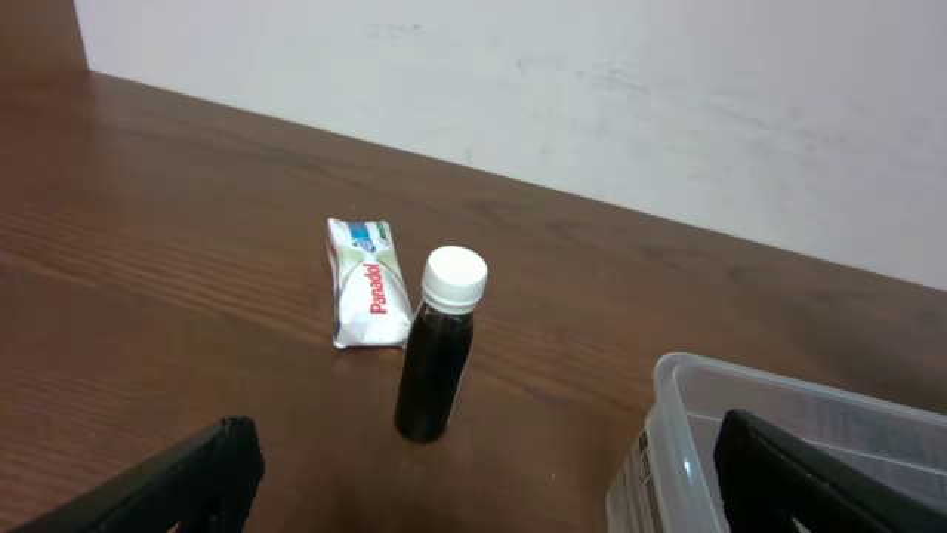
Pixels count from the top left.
**Let's figure out how wide the white cap is. Answer in a sentence.**
It measures about 2.8 cm.

**Not the pixel distance, the real one: how far is the white cap seen at (455,271) from the container seen at (882,436)? Tell me briefly.**
Approximately 22.7 cm.

